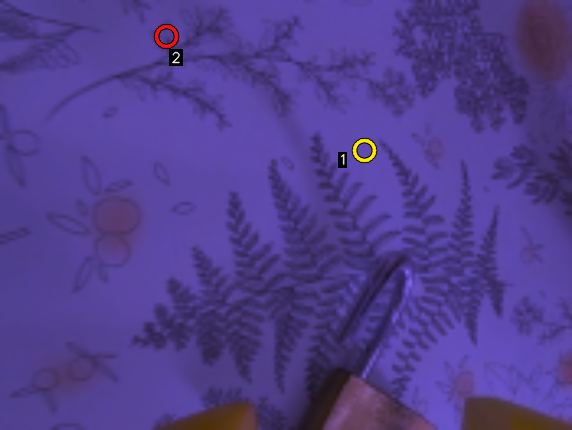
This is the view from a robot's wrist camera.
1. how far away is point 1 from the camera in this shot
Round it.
21 centimetres.
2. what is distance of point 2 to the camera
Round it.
17 centimetres.
